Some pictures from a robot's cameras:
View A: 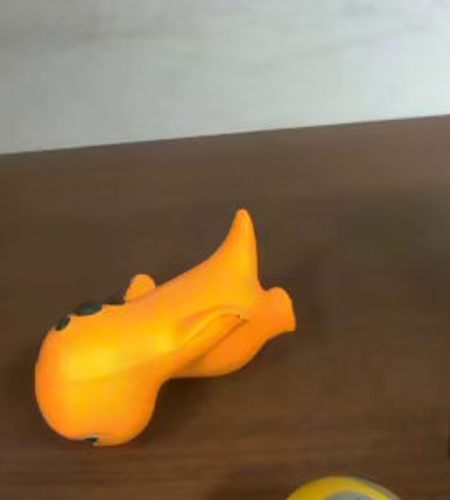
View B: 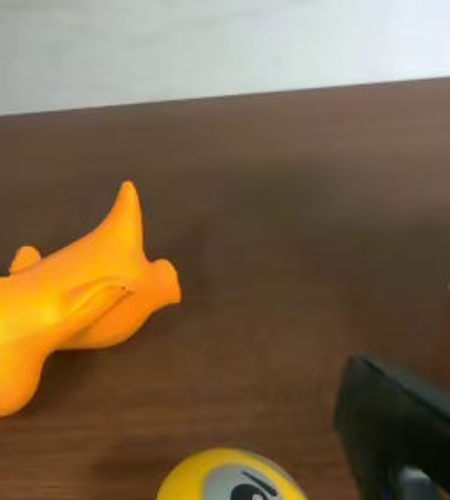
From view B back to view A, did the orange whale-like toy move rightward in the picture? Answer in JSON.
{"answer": "yes"}
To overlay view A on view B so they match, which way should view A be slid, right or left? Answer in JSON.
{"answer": "left"}
